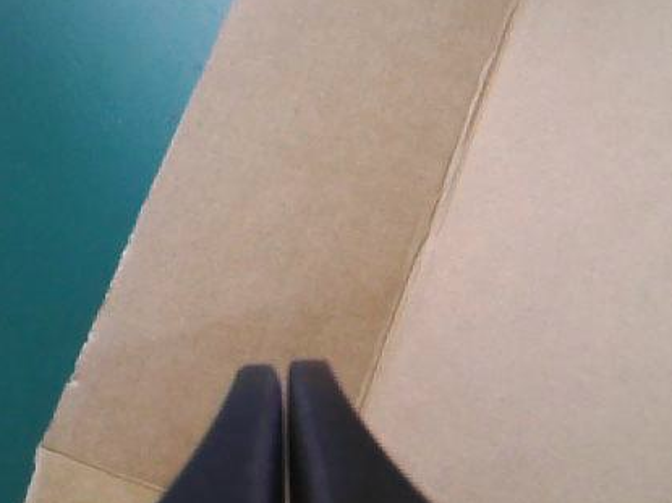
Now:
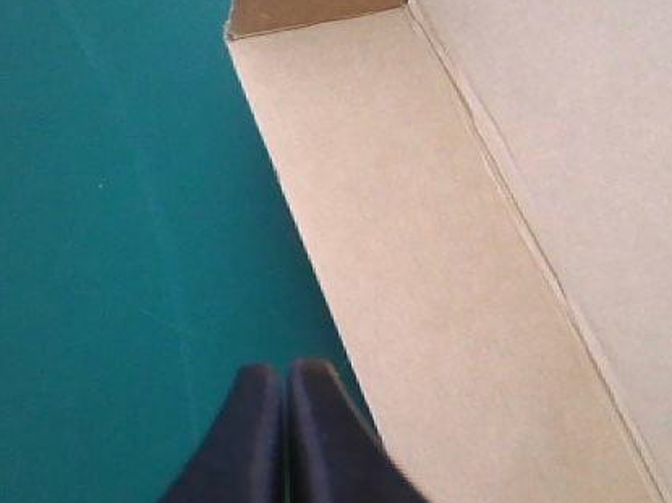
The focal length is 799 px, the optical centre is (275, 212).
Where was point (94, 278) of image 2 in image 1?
out of view
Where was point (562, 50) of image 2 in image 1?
out of view
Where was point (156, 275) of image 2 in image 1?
out of view
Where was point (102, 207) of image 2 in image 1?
out of view
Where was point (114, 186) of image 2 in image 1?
out of view
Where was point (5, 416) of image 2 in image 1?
out of view
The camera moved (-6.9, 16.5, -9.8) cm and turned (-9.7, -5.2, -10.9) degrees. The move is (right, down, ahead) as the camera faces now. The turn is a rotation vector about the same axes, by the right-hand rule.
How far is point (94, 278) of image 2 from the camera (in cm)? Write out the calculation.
Match in image 1: out of view, so can't triangulate
Estimated depth: about 44.3 cm
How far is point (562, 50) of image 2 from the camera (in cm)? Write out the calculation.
Match in image 1: out of view, so can't triangulate
Estimated depth: about 37.0 cm
